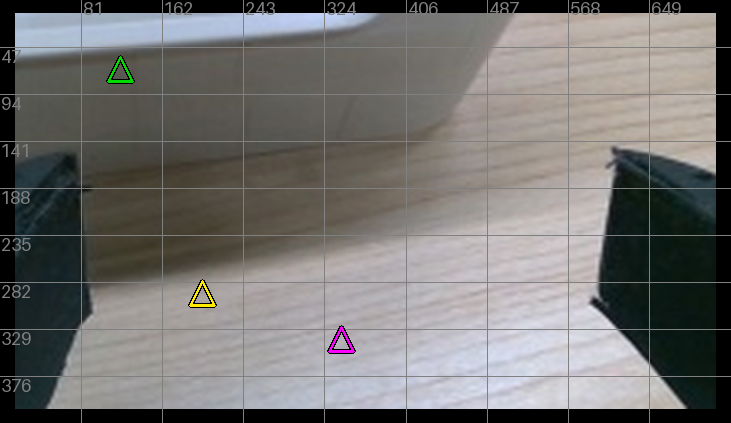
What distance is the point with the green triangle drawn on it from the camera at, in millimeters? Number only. 127
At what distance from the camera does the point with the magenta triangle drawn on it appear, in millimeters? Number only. 154
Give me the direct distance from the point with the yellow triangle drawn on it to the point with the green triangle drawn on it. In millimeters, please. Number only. 52
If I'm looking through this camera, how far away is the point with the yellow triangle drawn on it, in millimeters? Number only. 152
